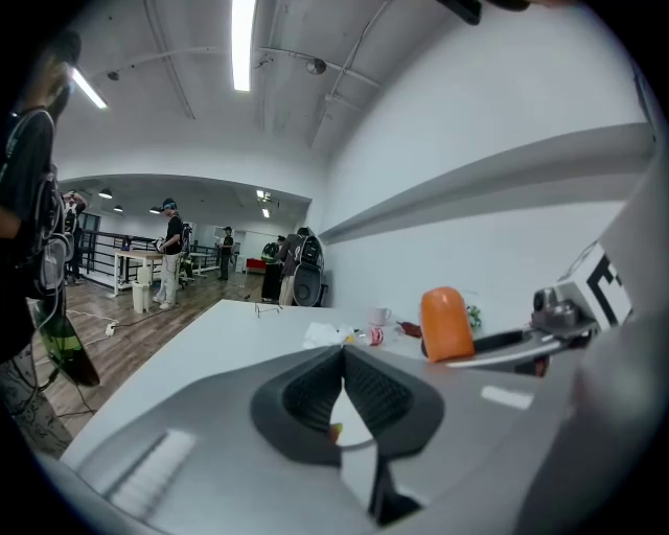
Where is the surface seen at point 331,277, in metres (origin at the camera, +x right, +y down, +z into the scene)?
(-0.065, 0.135, 2.061)

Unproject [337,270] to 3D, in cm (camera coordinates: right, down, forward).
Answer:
(0.3, 3.6, 193.6)

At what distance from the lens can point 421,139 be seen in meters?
0.673

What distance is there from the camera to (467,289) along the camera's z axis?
561mm

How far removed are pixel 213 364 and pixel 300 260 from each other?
133.3 cm

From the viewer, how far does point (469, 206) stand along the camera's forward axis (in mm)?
584

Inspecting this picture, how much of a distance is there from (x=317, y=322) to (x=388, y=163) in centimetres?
110.6

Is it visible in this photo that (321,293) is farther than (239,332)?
Yes

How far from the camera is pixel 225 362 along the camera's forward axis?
29.3 cm

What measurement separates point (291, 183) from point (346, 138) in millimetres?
1120

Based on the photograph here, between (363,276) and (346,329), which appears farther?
(363,276)

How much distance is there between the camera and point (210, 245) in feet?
13.990

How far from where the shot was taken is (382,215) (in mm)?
1237

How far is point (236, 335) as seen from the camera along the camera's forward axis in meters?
0.423

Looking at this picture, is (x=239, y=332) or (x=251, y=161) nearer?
(x=239, y=332)

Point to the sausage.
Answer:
(446, 326)

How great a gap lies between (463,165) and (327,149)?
271.2 cm

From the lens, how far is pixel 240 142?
2002 mm
